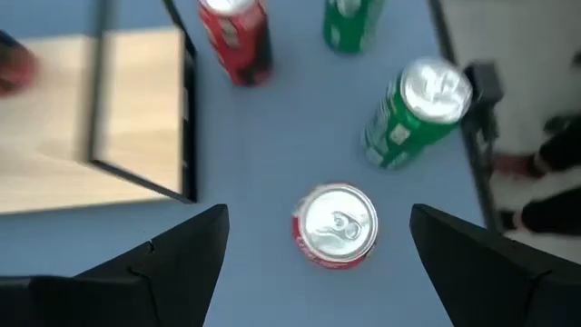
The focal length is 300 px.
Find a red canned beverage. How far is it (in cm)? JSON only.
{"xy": [234, 19], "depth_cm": 25.7}
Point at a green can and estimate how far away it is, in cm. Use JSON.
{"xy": [424, 104], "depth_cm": 22.7}
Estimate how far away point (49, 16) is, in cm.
38.9
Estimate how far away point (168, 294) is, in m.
0.07
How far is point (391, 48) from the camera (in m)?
0.38
